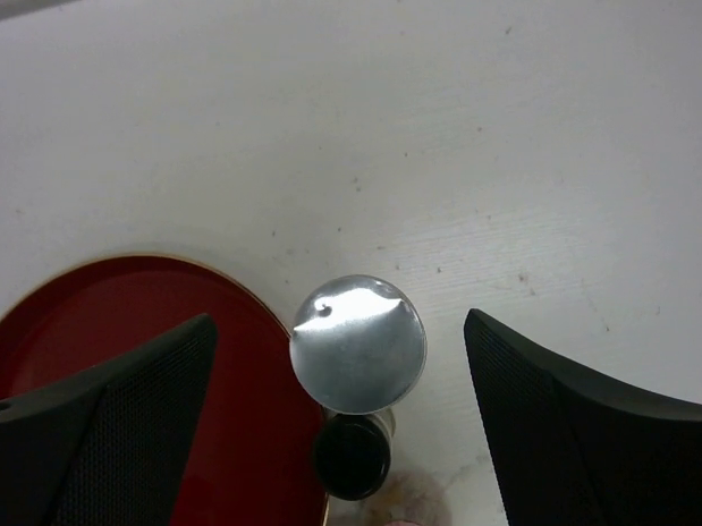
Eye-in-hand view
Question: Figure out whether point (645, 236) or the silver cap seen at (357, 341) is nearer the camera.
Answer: Of the silver cap seen at (357, 341) and point (645, 236), the camera is closer to the silver cap seen at (357, 341).

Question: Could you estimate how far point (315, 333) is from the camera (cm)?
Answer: Along the camera's viewing axis, point (315, 333) is 18.7cm out.

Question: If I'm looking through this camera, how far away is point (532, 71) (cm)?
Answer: The camera is separated from point (532, 71) by 35.5cm.

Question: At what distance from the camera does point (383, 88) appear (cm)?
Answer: The distance between the lens and point (383, 88) is 36.8cm.

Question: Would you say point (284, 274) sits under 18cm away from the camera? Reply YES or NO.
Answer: NO

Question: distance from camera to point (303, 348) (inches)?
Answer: In camera coordinates, point (303, 348) has a depth of 7.4in.

